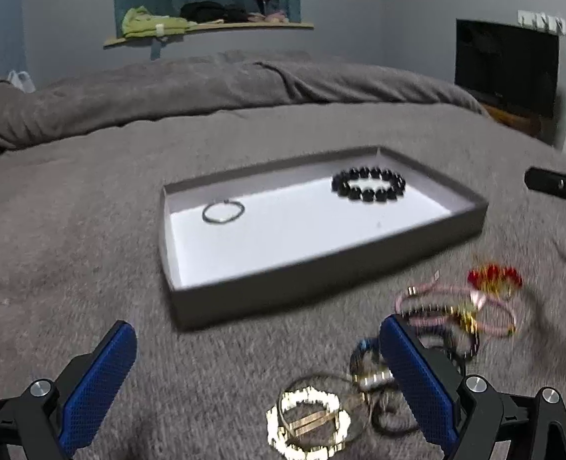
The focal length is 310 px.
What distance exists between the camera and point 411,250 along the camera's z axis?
227 millimetres

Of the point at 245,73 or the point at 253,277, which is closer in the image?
the point at 253,277

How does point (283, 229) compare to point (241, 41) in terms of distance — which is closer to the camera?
point (283, 229)

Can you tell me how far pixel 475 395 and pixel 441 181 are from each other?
0.304 m

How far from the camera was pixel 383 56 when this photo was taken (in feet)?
7.740

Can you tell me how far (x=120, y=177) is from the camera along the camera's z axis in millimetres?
428

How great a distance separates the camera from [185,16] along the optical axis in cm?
190.1

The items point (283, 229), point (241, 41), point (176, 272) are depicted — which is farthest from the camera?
point (241, 41)

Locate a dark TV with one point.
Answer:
[506, 61]

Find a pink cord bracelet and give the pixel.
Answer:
[454,306]

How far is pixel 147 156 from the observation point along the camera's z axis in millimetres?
502

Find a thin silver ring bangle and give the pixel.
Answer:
(224, 211)

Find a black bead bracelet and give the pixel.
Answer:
(368, 182)

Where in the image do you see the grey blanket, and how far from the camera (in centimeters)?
[209,91], 75.7 centimeters

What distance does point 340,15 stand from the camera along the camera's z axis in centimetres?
208.7

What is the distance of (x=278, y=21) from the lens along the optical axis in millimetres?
2101

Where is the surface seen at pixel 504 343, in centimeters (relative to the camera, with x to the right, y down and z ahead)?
(15.2, 7.5, 15.9)

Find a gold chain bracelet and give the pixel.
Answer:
(306,426)

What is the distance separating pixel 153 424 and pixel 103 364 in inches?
2.95

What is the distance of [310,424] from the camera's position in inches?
5.09

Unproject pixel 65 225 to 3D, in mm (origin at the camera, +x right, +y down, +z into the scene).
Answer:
(-265, -7, 310)

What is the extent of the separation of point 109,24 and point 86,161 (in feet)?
6.338

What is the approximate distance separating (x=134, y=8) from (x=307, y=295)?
2.588 meters
